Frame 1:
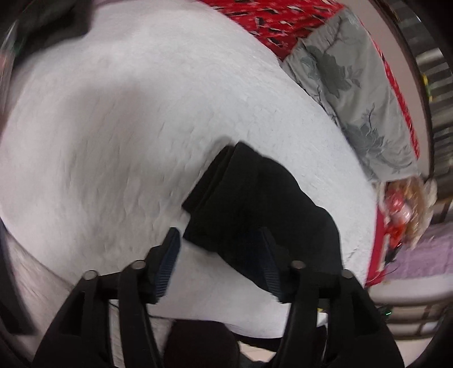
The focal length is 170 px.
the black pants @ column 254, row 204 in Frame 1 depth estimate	17 cm
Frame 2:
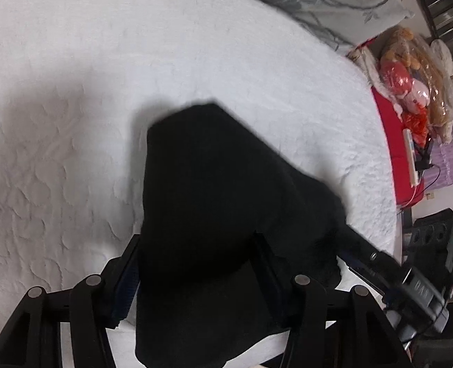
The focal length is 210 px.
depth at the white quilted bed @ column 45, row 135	10 cm
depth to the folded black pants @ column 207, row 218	12 cm
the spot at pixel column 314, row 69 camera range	30 cm
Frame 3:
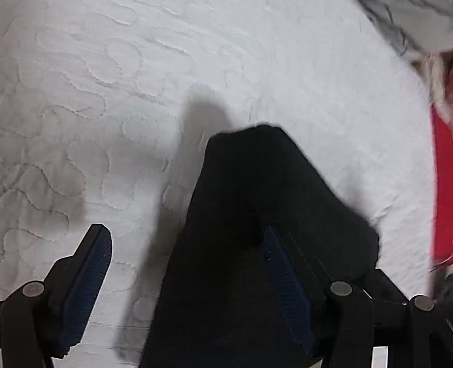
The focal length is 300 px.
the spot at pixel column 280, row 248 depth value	10 cm
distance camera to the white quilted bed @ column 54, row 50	12 cm
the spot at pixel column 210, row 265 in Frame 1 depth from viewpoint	17 cm
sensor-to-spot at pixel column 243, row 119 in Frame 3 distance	19 cm
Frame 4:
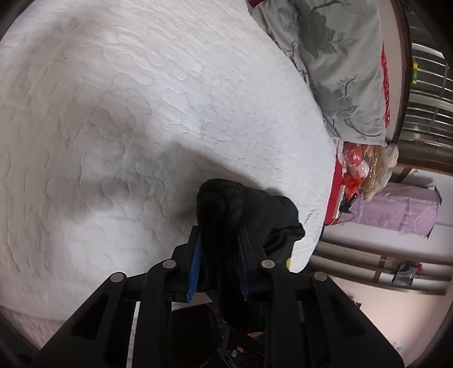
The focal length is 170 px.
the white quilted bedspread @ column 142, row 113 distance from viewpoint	11 cm
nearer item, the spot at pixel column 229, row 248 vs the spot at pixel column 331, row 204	the spot at pixel column 229, row 248
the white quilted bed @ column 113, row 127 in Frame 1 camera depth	14 cm
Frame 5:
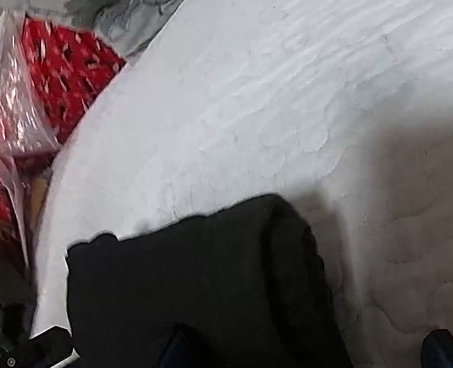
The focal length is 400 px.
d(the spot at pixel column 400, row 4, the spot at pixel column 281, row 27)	8 cm
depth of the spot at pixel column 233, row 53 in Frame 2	20 cm
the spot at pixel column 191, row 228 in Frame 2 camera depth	12 cm
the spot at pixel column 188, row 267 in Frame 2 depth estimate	11 cm
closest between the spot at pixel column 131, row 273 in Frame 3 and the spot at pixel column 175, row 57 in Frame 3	the spot at pixel column 131, row 273 in Frame 3
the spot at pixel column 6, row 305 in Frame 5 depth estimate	61 cm
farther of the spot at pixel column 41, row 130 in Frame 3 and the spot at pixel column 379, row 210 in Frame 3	the spot at pixel column 379, row 210 in Frame 3
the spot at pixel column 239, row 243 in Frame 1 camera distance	16 cm
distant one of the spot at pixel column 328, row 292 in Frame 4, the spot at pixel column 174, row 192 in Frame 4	the spot at pixel column 174, row 192 in Frame 4
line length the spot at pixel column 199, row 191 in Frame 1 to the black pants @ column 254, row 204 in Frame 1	6 cm
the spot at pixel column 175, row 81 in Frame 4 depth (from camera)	13 cm
